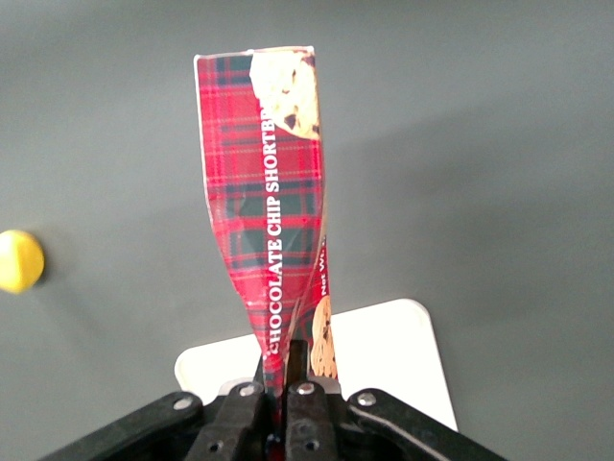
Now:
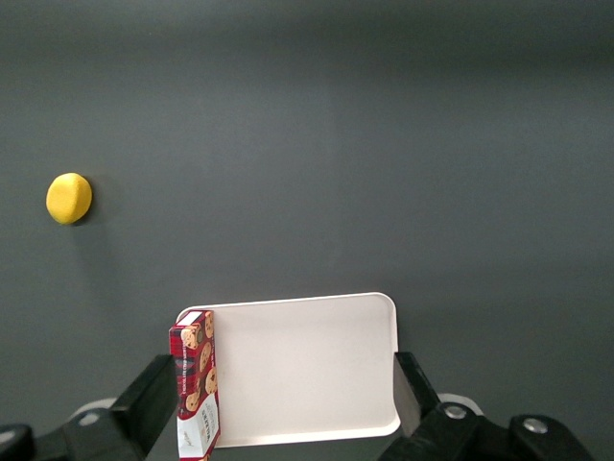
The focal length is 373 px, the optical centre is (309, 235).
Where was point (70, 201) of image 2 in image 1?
[14, 268]
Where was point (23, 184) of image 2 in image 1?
out of view
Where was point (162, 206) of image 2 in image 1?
[120, 247]
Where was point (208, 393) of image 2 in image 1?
hidden
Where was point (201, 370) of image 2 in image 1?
hidden
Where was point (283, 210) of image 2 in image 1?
hidden
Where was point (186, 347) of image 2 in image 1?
hidden
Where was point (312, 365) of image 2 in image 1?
hidden
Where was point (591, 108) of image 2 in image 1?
out of view
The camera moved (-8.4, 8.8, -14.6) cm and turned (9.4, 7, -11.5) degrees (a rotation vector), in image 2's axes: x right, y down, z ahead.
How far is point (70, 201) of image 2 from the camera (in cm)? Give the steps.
Match in image 1: (14, 268)
Lens distortion: small
With the camera's turn undone = (14, 268) rotated by (-9.4, -7, 11.5) degrees = (-81, 265)
Disparity in x = -81 − 70 = -151 px
Pixels from centre = -81 − 309 = -390 px
Depth = (focal length × move right − pixels from centre × move ahead) ÷ disparity = (373 × (-8.4) − (-390) × (-14.6)) ÷ (-151) = (-3133.2 − 5694) ÷ (-151) = -8827.2 ÷ (-151) = 58.5 cm
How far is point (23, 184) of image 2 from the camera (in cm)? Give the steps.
Match in image 1: out of view, so can't triangulate
Depth ≈ 62.3 cm
